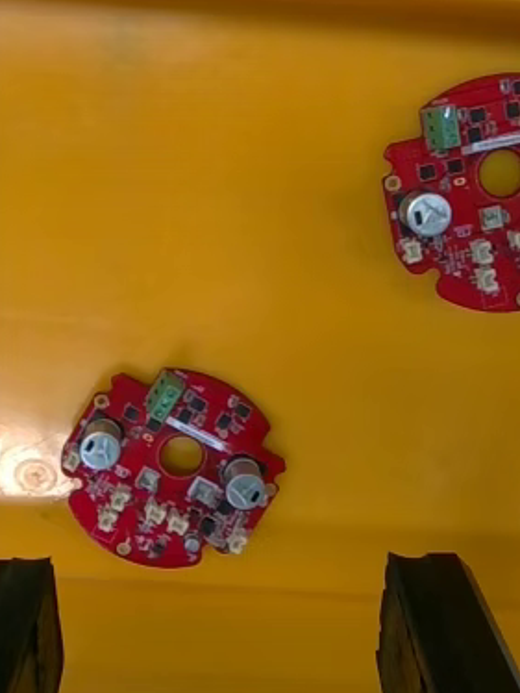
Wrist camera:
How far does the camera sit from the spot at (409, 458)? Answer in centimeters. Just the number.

33.7

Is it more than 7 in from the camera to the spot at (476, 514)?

yes

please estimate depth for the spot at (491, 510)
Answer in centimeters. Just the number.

35.1

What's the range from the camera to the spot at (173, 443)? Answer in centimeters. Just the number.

32.3

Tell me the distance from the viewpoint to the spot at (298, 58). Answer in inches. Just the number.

10.2

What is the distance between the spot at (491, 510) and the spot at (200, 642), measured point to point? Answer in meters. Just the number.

0.143

